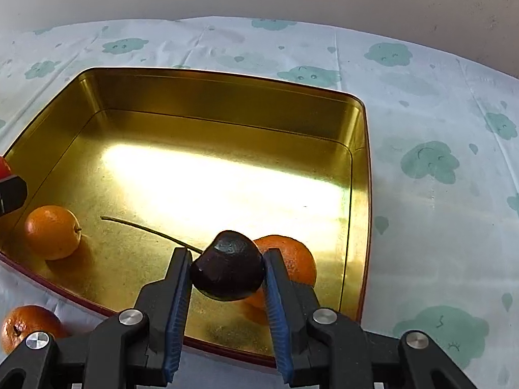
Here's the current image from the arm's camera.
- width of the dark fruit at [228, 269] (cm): 2.4
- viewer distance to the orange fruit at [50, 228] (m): 0.169
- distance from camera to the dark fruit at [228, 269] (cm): 10.7
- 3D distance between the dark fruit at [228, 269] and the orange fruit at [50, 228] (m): 0.125
